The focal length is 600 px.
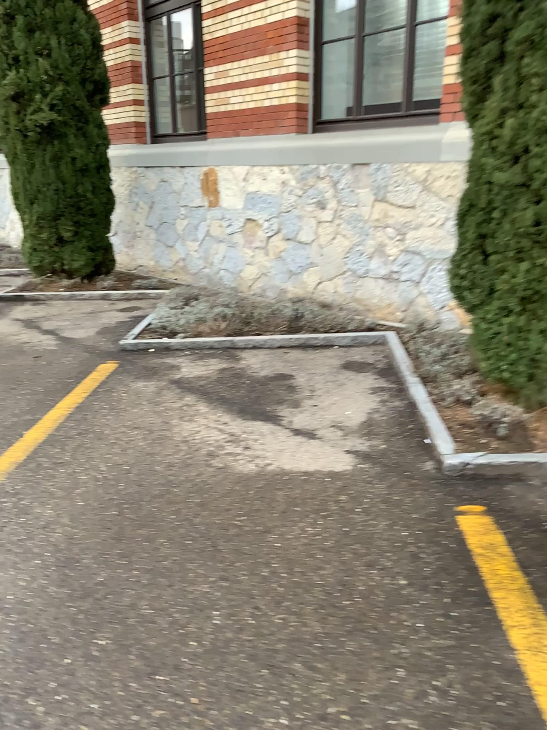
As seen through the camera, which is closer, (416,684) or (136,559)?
(416,684)

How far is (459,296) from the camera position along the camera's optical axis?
129 inches

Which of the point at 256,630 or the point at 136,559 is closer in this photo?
the point at 256,630

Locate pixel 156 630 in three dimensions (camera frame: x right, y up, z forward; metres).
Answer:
(-0.38, -0.89, 1.98)

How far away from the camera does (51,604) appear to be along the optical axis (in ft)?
6.95

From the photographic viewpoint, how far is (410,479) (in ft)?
9.39

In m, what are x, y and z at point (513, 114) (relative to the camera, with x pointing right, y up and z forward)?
(1.09, 1.10, 2.74)

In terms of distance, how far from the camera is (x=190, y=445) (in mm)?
3342

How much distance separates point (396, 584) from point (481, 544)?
424 millimetres

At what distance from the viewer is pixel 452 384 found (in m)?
3.56

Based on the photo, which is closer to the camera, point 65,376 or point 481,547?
point 481,547

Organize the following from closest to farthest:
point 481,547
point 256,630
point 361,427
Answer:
point 256,630 < point 481,547 < point 361,427

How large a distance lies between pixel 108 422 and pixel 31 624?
1.75 metres

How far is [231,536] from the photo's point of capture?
2.48 meters

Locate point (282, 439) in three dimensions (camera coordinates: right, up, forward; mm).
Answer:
(54, -458, 3361)

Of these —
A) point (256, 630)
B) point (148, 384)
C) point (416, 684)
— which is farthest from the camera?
point (148, 384)

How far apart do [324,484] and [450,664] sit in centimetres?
114

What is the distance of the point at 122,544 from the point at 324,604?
878 mm

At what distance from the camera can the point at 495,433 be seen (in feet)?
9.98

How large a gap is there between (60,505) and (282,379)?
1.95 meters

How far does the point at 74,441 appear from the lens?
343 cm

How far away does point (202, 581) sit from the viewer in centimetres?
220

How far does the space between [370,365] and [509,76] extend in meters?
2.25
